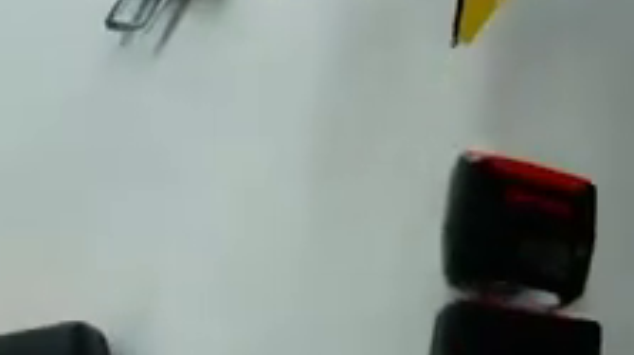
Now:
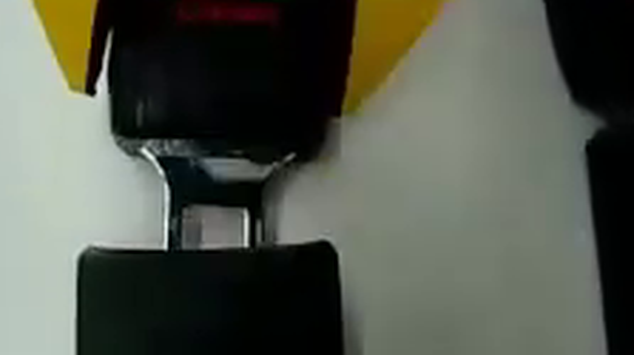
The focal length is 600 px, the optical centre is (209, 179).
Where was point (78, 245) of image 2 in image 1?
[62, 277]
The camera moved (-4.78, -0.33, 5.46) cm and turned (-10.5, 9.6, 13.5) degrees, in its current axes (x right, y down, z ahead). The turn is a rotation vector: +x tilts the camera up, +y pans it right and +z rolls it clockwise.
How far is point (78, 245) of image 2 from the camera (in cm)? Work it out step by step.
Match in image 1: (62, 277)
Lens distortion: small
Without the rotation = (62, 277) rotated by (10.5, -9.6, -13.5) degrees = (-30, 214)
Disparity in x = -30 - 78 = -108 px
Pixels from centre = -30 - 209 = -239 px
Depth = (focal length · move right - pixels from centre · move ahead) / disparity = (600 · (-4.78) - (-239) · 5.46) / (-108) = (-2868 - (-1304.94)) / (-108) = -1563.06 / (-108) = 14.5 cm
